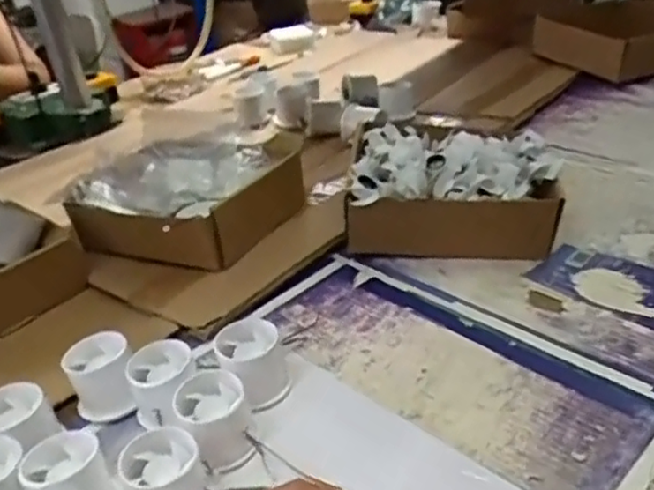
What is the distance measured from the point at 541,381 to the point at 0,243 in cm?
54.2

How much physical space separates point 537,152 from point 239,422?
42.0cm

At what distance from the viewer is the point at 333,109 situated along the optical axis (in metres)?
1.014

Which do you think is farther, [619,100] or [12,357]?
[619,100]

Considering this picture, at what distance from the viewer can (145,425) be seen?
0.524m

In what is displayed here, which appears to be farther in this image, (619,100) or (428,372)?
(619,100)

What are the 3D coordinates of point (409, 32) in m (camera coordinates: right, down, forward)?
(0.171, -0.440, 1.376)

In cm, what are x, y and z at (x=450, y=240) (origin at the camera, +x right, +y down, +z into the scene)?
(12.4, -0.5, 66.9)

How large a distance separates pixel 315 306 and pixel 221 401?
0.168 metres

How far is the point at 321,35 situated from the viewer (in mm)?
1565

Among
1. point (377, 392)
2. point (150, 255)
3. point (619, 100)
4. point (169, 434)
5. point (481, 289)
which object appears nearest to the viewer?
point (169, 434)

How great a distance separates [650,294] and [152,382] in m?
0.444

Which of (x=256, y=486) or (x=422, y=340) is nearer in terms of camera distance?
(x=256, y=486)

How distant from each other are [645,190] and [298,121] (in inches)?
19.24

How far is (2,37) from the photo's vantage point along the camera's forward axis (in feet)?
4.202

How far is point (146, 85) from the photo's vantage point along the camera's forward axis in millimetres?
1264

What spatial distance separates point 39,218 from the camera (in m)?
0.726

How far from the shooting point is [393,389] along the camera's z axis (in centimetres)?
52.7

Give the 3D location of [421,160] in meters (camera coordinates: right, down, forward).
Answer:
(0.096, -0.085, 0.673)

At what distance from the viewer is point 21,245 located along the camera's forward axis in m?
0.696

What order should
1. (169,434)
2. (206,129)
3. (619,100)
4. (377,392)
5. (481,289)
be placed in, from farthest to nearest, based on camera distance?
1. (619,100)
2. (206,129)
3. (481,289)
4. (377,392)
5. (169,434)

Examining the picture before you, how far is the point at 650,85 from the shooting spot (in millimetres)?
1042

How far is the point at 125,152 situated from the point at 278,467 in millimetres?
456
